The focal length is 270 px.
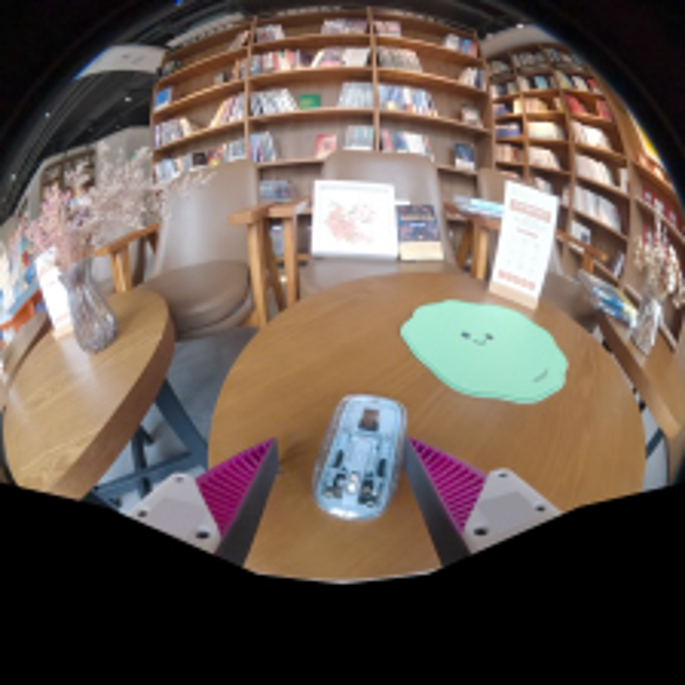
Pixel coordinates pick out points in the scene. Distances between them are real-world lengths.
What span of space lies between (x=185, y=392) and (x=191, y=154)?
69.12 inches

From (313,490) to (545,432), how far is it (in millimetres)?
230

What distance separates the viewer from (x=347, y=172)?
883 millimetres

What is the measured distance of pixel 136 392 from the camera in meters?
0.250

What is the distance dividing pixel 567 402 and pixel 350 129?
1.894 m

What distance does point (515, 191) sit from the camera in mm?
331

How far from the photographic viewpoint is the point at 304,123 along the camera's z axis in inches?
59.48

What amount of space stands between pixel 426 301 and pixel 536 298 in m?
0.231

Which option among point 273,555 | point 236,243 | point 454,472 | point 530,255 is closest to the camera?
point 454,472

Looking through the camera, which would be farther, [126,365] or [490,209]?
[490,209]

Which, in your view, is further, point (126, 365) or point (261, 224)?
point (261, 224)

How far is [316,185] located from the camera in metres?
0.832

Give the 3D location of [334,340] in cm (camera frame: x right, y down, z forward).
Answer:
(-1.0, -0.1, 32.9)

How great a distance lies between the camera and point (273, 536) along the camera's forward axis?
145mm

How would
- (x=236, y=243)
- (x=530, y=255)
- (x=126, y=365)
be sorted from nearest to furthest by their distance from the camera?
1. (x=126, y=365)
2. (x=530, y=255)
3. (x=236, y=243)

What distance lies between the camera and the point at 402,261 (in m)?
0.844

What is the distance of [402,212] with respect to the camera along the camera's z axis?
0.865m

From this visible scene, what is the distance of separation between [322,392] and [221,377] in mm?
948

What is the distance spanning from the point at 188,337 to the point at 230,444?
0.566m

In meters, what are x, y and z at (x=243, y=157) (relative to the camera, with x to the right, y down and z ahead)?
(-0.717, -1.324, 1.483)

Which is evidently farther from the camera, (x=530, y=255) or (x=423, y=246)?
(x=423, y=246)

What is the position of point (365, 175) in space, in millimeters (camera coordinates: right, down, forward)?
(87, -636, 885)

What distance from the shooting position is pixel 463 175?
5.860 feet
